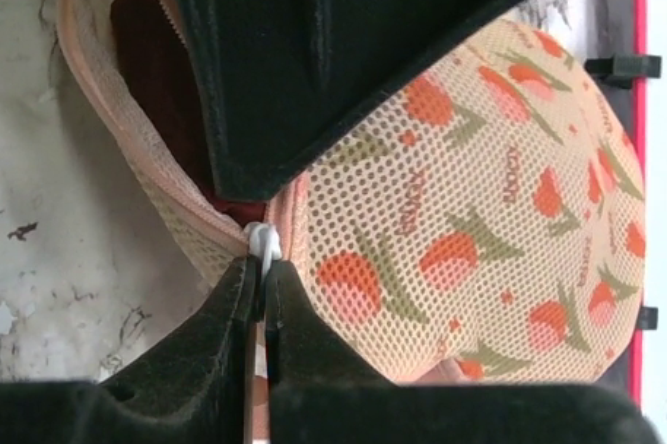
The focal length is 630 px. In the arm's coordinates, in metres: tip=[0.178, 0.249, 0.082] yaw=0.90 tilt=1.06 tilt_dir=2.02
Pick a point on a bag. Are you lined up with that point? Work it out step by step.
Bag: pixel (460, 221)
Spot straight below the gripper: (128, 254)
Offset right in the picture ≈ 0.090 m
Offset up in the picture ≈ 0.009 m
Picture right, in the arm's axes = (cos(yaw), sin(yaw)) = (cos(0.90), sin(0.90)) = (0.622, 0.783)
Picture up, in the arm's axes = (-sin(yaw), cos(yaw)) = (-0.783, 0.622)
Move = offset right * picture right + offset up * picture up = 0.090 * (0.622, 0.783) + 0.009 * (-0.783, 0.622) = (0.049, 0.076) m
Target = tip + move = (0.178, 0.249) + (0.049, 0.076) = (0.227, 0.325) m
Distance to move = sqrt(0.049^2 + 0.076^2) = 0.090 m
Lined up (within 0.02 m)? 0.090 >= 0.02, so no
